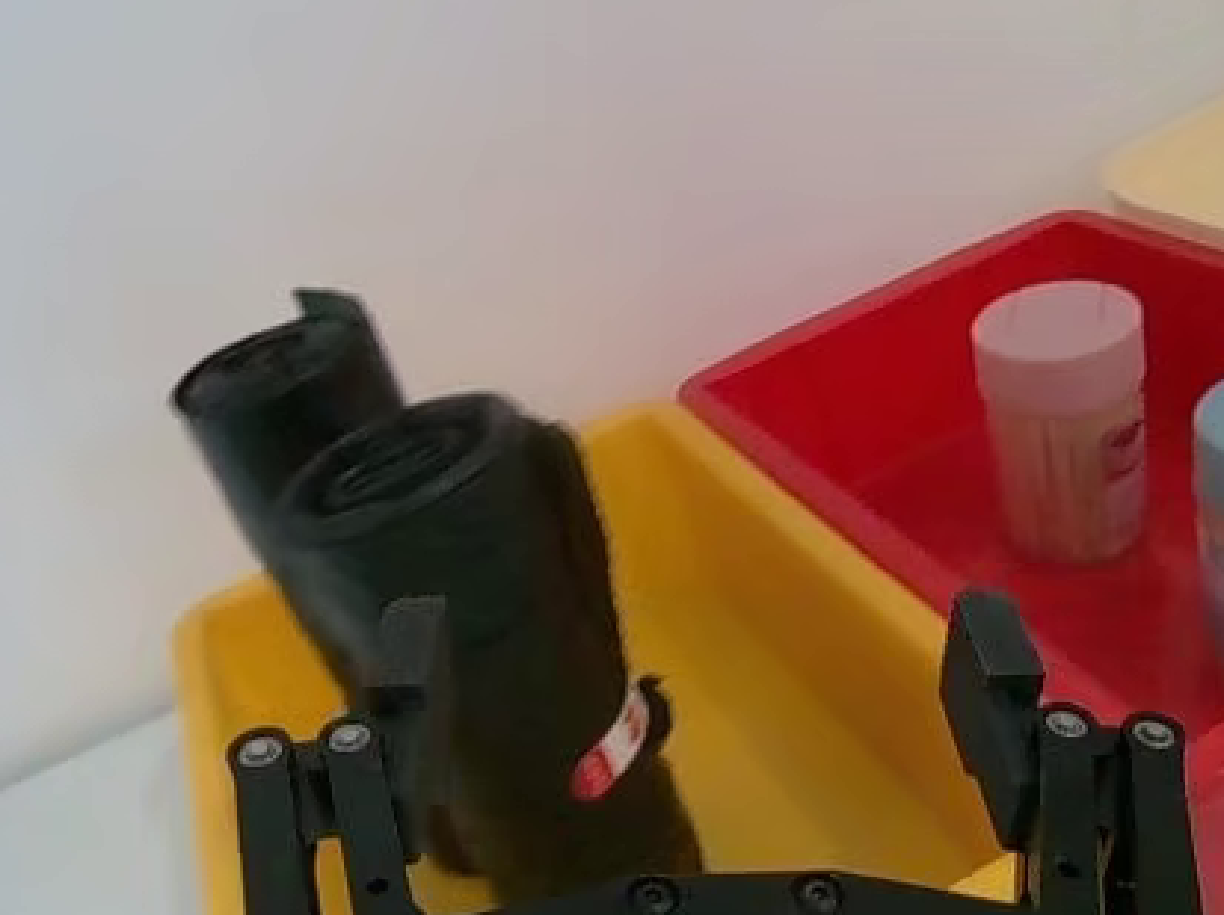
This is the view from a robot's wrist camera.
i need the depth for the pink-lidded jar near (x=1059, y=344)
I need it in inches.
~13.5 inches

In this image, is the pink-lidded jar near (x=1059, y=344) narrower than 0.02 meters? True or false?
false

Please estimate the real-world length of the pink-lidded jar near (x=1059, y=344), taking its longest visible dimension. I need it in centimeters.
~8.9 centimeters

